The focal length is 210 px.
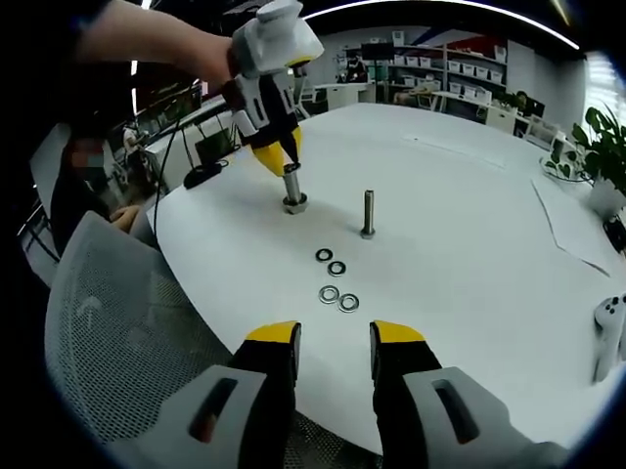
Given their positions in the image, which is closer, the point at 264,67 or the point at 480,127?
the point at 264,67

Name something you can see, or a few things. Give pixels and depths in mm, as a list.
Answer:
- threaded stud (291, 186): 272 mm

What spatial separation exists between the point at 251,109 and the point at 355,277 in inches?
8.00

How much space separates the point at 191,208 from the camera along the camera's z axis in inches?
14.18

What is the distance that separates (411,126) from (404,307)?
627 mm

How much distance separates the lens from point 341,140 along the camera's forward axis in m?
0.510

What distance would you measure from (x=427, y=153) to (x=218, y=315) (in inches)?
19.46

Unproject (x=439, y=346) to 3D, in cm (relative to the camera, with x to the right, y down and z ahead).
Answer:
(9.7, 9.8, 13.9)

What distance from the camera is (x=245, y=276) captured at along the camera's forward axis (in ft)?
0.730

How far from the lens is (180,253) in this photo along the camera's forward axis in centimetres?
26.4

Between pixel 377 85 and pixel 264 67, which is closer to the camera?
pixel 264 67

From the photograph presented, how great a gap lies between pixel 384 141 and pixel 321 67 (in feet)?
16.388

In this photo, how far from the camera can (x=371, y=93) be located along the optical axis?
3.029m

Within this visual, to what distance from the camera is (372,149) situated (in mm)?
447

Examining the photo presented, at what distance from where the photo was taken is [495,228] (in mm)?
224

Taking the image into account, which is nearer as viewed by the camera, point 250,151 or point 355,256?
point 355,256

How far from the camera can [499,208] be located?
251mm

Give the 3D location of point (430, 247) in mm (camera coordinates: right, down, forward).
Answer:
(122, 17, 219)
